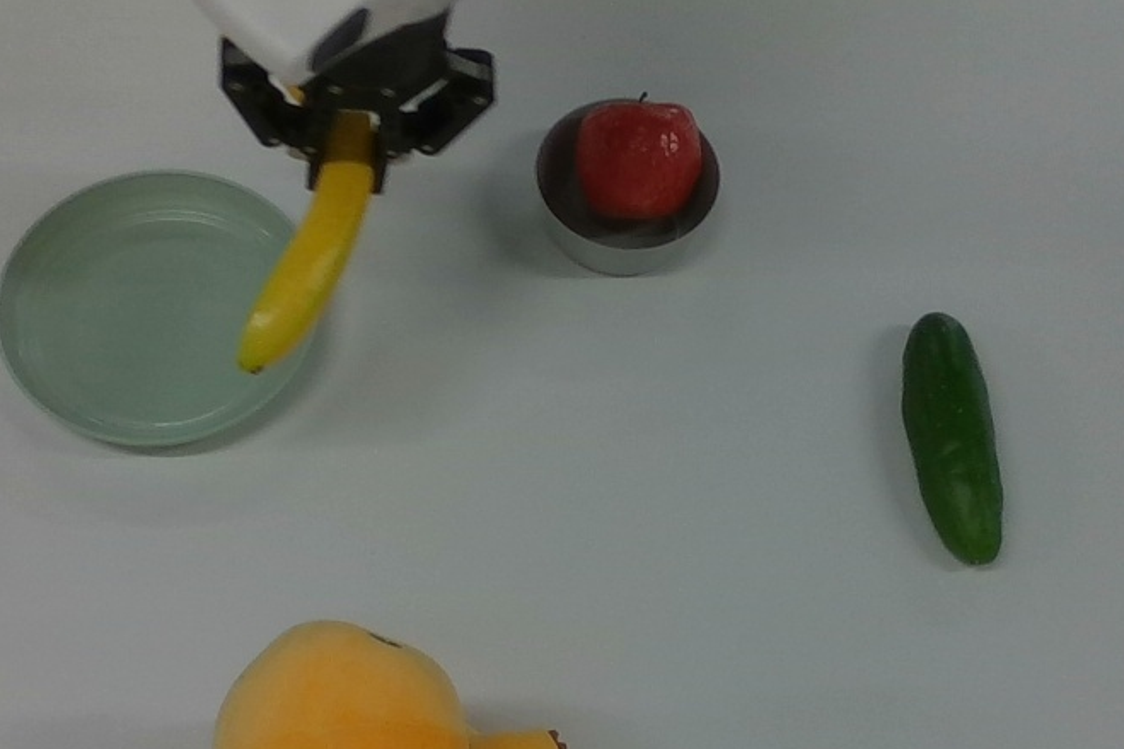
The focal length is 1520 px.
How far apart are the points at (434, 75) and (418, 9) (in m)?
0.090
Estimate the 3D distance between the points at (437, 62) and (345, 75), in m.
0.055
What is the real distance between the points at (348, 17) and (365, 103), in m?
0.138
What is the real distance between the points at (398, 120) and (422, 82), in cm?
2.6
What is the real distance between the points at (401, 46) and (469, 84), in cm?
8.0
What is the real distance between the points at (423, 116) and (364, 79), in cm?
9.7
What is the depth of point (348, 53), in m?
0.675
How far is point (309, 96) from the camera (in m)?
0.744
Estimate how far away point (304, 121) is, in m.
0.756
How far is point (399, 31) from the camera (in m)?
0.662
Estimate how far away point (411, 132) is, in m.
0.782
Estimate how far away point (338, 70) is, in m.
0.688
